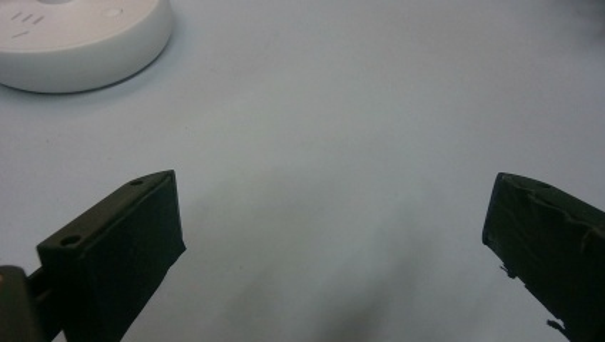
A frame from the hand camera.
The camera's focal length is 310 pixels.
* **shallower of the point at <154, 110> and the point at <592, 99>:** the point at <154, 110>
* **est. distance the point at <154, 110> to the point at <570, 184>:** 23.0 centimetres
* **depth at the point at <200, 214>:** 13.7 centimetres
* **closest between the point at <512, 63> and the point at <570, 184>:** the point at <570, 184>
